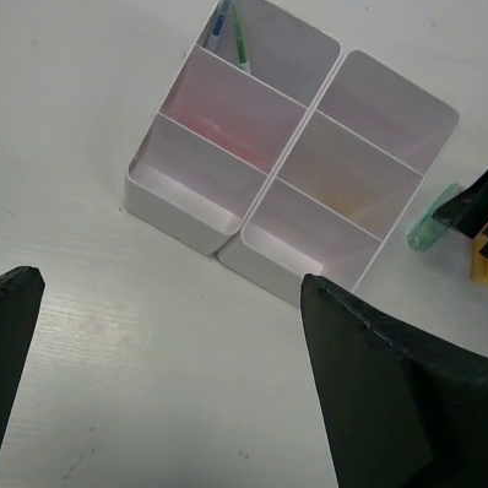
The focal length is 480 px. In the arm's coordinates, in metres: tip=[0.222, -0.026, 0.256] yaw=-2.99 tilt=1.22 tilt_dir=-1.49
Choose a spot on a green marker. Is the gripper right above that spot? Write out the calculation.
Green marker: at (234, 14)
Going straight down, the gripper lands at: (122, 350)
Error right in the picture ~ 0.061 m
Error up in the picture ~ 0.228 m
Picture right, in the arm's axes = (cos(yaw), sin(yaw)) = (cos(-2.99), sin(-2.99)) = (-0.989, -0.151)
Picture up, in the arm's axes = (-sin(yaw), cos(yaw)) = (0.151, -0.989)
Move = error right * picture right + error up * picture up = 0.061 * (-0.989, -0.151) + 0.228 * (0.151, -0.989) = (-0.026, -0.235) m
New position = tip + move = (0.222, -0.026) + (-0.026, -0.235) = (0.196, -0.261) m
Length of the move = sqrt((-0.026)**2 + (-0.235)**2) = 0.236 m
Lined up (within 0.02 m)? 0.236 >= 0.02, so no
